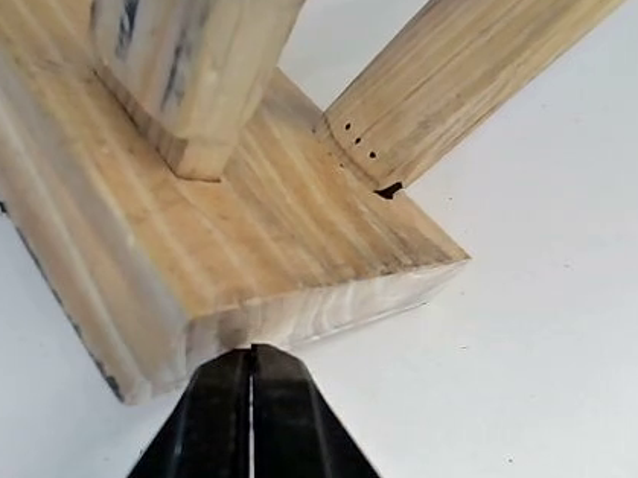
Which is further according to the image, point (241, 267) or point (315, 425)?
point (241, 267)

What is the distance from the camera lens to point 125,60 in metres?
0.093

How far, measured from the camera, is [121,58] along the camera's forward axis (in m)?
0.093

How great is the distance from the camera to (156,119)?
0.097m

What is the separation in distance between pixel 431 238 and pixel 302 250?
7.3cm

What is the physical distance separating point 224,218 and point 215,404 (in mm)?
43

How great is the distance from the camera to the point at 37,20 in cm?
11.2

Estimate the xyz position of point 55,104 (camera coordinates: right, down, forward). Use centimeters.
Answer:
(-5.2, -2.7, 9.2)

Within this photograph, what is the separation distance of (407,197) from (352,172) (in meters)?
0.028

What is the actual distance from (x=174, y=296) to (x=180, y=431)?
0.024 meters

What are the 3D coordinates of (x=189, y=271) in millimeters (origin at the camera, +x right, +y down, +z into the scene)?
(-23, 6, 81)

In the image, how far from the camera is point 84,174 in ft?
0.279

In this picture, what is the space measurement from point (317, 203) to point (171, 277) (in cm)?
6.8

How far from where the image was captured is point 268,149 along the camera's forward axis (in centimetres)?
14.5

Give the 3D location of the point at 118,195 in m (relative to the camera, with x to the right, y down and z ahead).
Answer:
(-0.037, -0.008, 0.084)

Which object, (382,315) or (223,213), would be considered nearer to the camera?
(223,213)

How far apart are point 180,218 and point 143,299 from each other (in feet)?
0.059

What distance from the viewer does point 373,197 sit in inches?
6.70

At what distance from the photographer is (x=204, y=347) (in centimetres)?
8.3

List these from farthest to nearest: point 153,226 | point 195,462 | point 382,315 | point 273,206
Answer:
1. point 382,315
2. point 273,206
3. point 153,226
4. point 195,462

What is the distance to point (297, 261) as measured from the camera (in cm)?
10.3

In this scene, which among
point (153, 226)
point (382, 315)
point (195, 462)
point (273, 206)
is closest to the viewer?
point (195, 462)

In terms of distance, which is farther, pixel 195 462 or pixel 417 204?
pixel 417 204
